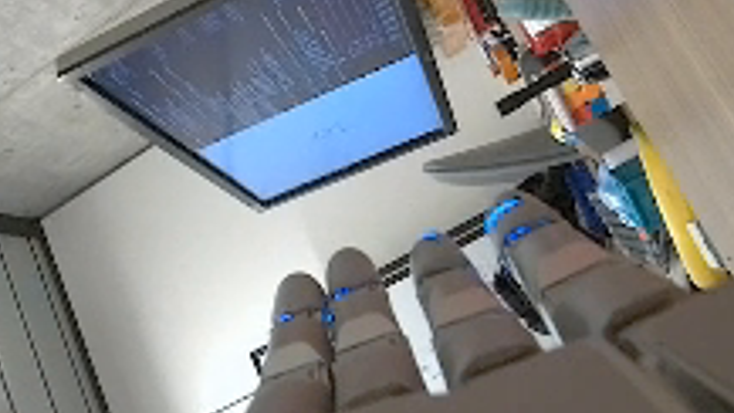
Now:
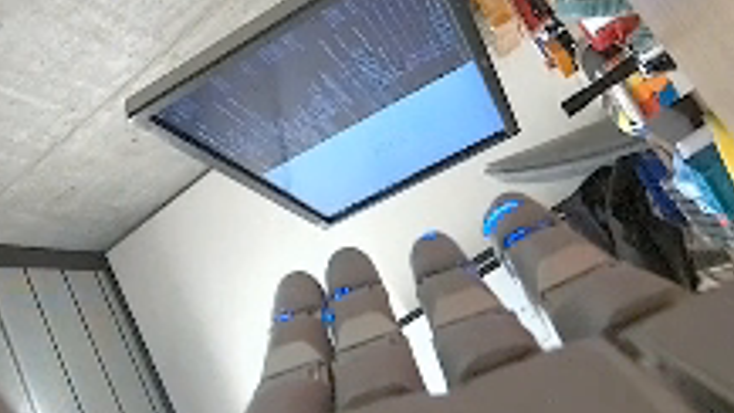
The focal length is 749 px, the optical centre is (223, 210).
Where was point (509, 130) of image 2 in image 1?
[447, 128]
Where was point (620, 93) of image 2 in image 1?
[554, 98]
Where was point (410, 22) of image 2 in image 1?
[355, 6]
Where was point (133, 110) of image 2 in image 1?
[64, 68]
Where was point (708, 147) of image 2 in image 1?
[633, 159]
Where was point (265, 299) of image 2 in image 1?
[199, 279]
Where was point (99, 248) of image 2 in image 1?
[34, 215]
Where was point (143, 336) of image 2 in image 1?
[73, 308]
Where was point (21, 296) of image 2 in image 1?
out of view
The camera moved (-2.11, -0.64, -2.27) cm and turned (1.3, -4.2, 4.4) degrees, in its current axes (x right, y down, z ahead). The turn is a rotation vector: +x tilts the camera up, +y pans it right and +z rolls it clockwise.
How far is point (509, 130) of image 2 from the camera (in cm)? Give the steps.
Same point in image 1: (447, 128)
Lens distortion: small
With the camera's turn undone = (447, 128) rotated by (-1.3, 4.2, -4.4) degrees = (501, 124)
Disparity in x = 501 − 509 = -8 px, too small to triangulate
Depth ≈ 115.6 cm
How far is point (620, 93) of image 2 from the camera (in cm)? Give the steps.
Same point in image 1: (554, 98)
Lens distortion: small, but non-square pixels can throw off triangulation
Depth ≈ 79.6 cm
